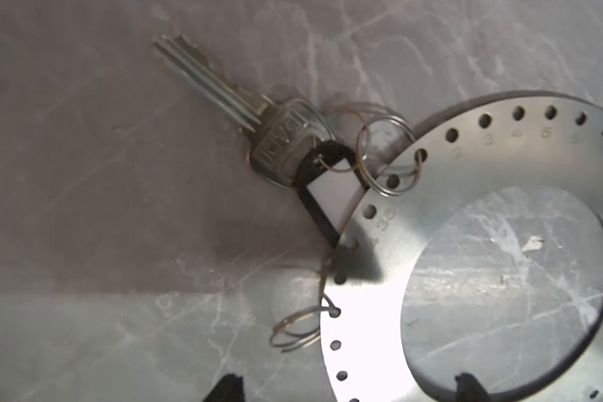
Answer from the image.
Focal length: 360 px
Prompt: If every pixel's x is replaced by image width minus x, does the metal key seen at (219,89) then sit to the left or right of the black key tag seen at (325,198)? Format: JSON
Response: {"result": "right"}

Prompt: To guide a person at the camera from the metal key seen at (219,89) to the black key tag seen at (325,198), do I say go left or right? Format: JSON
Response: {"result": "right"}

